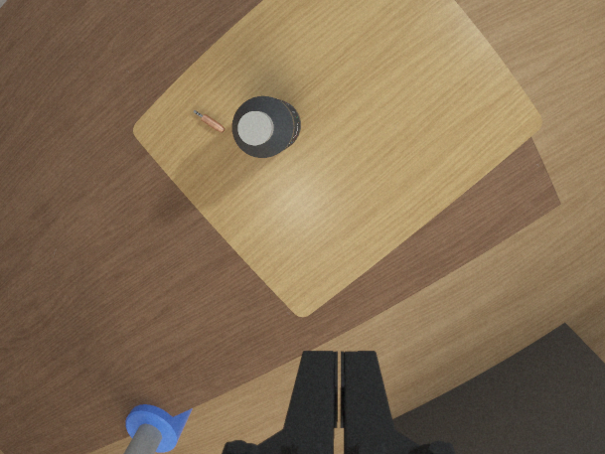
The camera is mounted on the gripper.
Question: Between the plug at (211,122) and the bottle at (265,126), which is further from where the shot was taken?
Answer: plug

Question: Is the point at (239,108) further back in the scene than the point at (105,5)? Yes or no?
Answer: No.

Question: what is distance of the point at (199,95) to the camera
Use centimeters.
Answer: 48.3

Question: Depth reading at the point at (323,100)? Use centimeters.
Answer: 47.4

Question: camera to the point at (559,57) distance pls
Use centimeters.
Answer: 122.4

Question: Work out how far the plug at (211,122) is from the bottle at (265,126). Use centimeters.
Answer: 14.5

